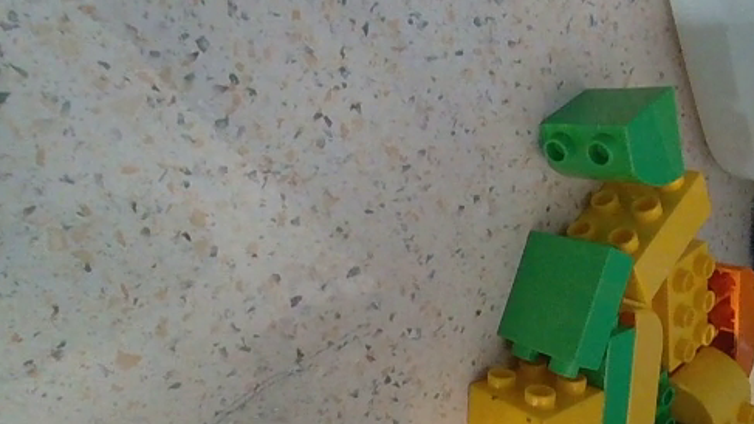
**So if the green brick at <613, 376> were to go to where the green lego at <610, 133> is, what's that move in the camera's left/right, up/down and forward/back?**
left by 1 centimeter; up by 8 centimeters; back by 2 centimeters

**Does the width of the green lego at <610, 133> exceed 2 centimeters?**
yes

